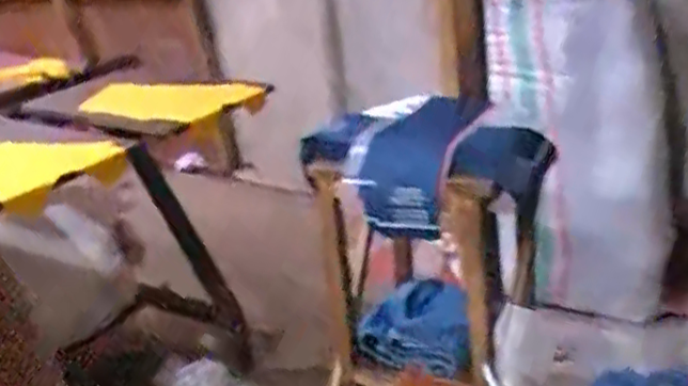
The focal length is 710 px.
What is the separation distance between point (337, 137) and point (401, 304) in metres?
0.329

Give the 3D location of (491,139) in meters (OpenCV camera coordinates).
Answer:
(0.210, -0.077, 1.010)

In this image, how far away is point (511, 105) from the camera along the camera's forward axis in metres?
2.373

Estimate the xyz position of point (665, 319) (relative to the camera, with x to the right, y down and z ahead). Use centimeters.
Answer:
(86.5, 34.1, 191.3)

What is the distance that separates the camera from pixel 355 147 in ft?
3.962

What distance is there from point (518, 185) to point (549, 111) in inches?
41.62

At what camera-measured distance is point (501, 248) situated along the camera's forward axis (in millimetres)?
1486

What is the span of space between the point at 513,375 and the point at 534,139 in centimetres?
37.2

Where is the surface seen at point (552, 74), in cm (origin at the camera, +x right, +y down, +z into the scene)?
(60.6, -34.6, 206.1)

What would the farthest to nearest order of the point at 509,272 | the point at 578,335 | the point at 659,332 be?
the point at 578,335 > the point at 659,332 > the point at 509,272

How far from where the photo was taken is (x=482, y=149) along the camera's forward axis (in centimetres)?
104.7

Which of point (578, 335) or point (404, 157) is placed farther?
point (578, 335)

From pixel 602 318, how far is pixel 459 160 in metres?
1.174

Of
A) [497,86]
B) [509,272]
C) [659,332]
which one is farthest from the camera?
[497,86]

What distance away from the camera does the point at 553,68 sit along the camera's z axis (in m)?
2.090

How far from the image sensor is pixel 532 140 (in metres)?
1.002

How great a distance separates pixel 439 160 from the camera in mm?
1152

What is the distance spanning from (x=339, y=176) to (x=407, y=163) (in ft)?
0.611

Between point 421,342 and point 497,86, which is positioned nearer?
point 421,342

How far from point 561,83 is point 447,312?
96.9cm

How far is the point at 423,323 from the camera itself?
1264mm

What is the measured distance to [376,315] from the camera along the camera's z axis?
128.5 cm

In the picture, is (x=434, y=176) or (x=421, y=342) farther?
(x=421, y=342)
